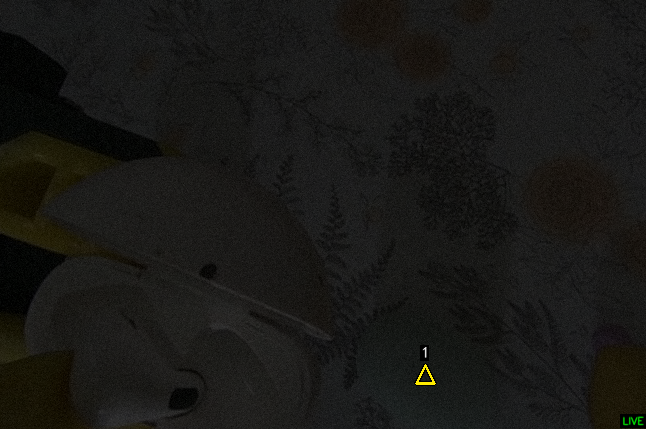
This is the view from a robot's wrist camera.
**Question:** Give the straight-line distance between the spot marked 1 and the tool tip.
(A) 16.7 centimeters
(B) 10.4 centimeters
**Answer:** A

